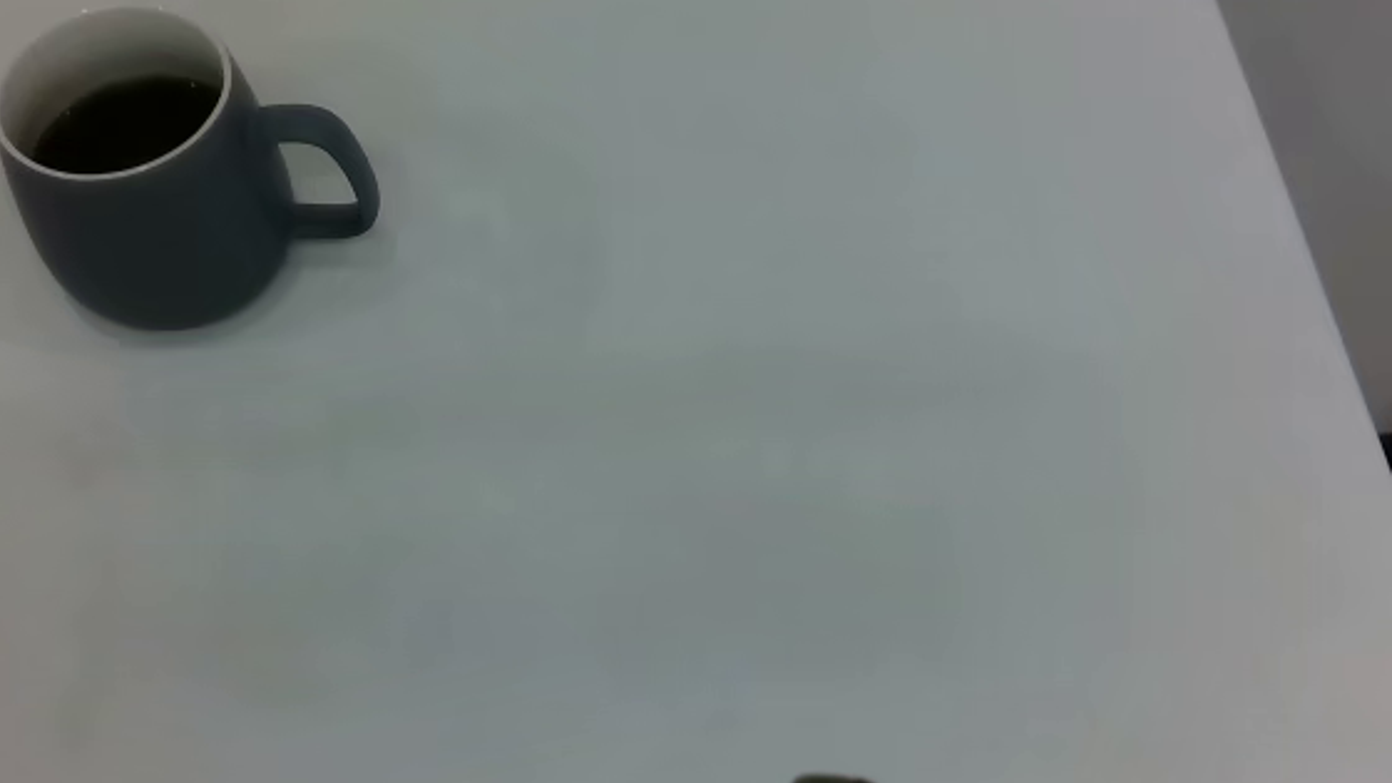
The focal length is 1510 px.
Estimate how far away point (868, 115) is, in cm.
62.4
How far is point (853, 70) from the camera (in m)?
0.635
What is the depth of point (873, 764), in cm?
49.1
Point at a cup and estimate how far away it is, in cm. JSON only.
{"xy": [137, 185], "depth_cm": 50.9}
